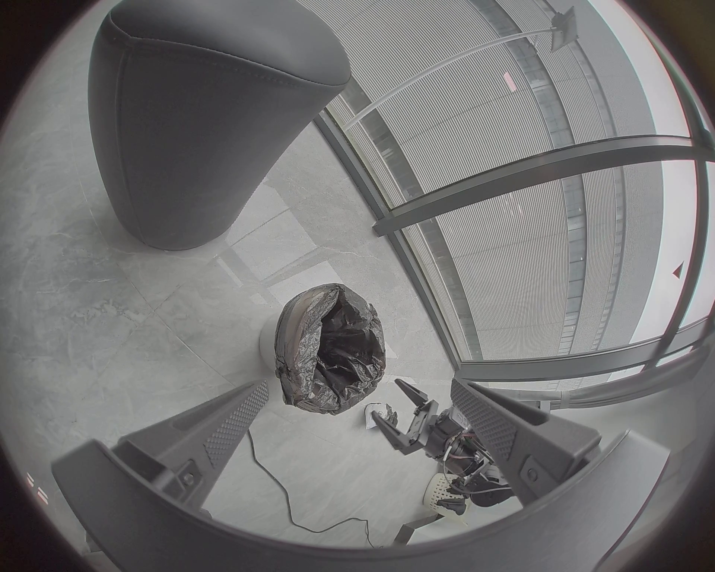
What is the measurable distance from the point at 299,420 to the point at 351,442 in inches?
10.70

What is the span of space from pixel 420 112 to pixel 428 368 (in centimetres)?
139.5

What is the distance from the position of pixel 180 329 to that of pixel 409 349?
39.41 inches

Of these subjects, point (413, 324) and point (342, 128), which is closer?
point (342, 128)

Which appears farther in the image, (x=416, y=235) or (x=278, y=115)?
(x=416, y=235)

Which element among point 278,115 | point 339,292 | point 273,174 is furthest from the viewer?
point 273,174

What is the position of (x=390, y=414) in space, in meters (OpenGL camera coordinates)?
(0.138, -0.524, -0.698)

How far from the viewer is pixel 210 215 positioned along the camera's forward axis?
0.861ft

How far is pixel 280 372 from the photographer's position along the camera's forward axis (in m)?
0.302

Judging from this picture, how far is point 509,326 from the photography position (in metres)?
1.124

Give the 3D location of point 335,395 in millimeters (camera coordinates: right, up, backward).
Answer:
(-41, -207, -338)

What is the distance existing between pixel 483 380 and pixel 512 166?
159.4cm

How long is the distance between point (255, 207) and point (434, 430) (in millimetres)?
687

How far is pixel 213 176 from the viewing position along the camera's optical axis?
0.572 feet

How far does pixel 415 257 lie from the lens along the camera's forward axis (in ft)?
3.674

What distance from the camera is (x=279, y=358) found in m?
0.304

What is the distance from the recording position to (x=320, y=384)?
0.320 m

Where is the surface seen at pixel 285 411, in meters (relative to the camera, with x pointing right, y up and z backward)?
(-0.205, -0.361, -0.481)

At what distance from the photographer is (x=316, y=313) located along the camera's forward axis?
323mm

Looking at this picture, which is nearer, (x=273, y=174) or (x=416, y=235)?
(x=273, y=174)

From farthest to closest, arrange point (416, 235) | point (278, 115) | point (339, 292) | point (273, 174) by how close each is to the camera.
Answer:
point (416, 235), point (273, 174), point (339, 292), point (278, 115)

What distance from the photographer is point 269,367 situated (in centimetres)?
48.0

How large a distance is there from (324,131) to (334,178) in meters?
0.256
